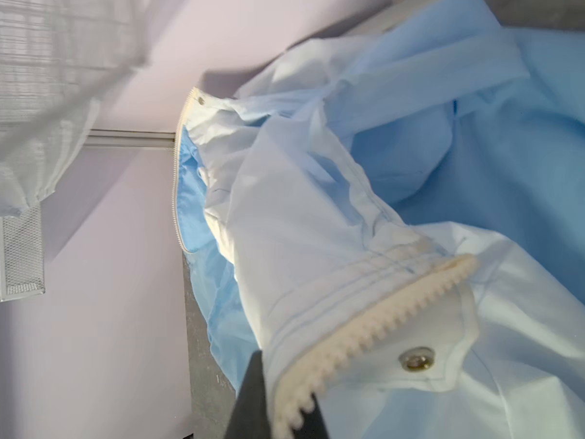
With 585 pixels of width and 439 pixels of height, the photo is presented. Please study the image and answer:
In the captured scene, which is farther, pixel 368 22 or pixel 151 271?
pixel 151 271

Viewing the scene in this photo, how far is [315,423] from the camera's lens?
0.068 m

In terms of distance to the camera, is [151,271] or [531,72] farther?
[151,271]

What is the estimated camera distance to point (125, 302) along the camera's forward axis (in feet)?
2.527

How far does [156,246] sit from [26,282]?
0.959 feet

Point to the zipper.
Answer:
[357, 330]

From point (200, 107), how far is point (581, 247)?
0.381m

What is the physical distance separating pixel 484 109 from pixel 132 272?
777 mm

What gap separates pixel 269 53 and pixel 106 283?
624 millimetres

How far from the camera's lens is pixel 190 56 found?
0.402m

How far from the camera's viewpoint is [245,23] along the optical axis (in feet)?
1.112

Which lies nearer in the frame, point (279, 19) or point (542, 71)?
point (542, 71)

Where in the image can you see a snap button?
(415,359)

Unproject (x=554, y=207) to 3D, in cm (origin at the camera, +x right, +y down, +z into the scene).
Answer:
(15.7, -0.8, 20.7)

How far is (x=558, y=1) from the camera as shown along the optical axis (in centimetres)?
21.1

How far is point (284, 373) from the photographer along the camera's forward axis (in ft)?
0.248

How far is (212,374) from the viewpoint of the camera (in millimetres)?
706

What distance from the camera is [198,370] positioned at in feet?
2.535

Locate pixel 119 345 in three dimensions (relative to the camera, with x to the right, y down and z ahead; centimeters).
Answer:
(-40.3, 26.9, 76.4)
